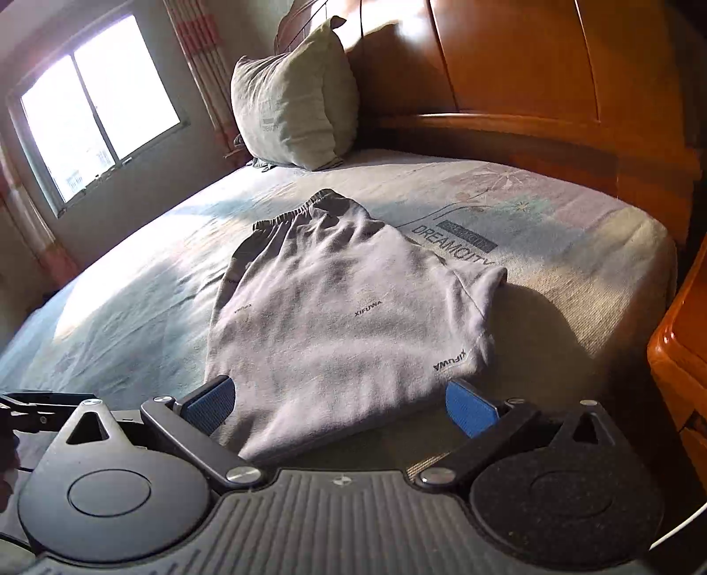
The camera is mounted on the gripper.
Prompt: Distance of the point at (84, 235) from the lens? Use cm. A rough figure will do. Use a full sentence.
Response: Seen from the camera, the point at (84, 235) lies at a depth of 206 centimeters.

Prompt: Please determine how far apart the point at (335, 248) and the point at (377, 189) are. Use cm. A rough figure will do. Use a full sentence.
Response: The Euclidean distance from the point at (335, 248) to the point at (377, 189) measures 20 centimeters.

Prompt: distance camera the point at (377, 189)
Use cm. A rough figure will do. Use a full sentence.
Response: Seen from the camera, the point at (377, 189) lies at a depth of 46 centimeters.

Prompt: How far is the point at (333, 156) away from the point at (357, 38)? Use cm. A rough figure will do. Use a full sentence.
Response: The point at (333, 156) and the point at (357, 38) are 30 centimeters apart.

